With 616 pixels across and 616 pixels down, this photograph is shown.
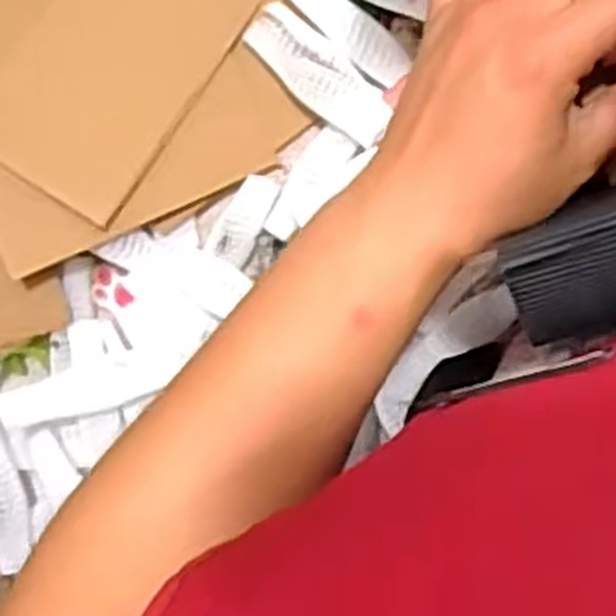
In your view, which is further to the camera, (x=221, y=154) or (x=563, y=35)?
(x=221, y=154)

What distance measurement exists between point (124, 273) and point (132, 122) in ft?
0.25

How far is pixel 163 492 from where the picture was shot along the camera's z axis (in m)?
0.31

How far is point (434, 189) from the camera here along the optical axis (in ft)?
0.99

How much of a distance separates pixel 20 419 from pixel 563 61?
33.1cm

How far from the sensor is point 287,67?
0.46m

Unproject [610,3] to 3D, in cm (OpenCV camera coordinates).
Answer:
(9.1, -9.2, 27.2)

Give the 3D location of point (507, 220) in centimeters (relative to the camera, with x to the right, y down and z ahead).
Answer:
(6.5, -2.9, 30.4)

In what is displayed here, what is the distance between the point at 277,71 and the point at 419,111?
17.5cm

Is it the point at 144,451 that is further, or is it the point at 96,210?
the point at 96,210

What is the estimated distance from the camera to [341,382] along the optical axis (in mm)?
308

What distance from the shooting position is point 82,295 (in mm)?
503

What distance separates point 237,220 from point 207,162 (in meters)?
0.03

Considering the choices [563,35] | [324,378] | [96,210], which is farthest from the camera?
[96,210]

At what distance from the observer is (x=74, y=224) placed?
46.7 centimetres

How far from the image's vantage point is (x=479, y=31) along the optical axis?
0.950 ft

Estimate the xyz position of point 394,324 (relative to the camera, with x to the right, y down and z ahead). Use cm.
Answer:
(2.8, 0.5, 30.9)

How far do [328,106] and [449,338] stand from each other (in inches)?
5.12

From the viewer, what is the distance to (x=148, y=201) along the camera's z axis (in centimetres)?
47.3

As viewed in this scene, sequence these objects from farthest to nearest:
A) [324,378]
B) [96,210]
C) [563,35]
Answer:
[96,210] > [324,378] > [563,35]

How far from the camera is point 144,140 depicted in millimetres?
472

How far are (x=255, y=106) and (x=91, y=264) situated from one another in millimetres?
117
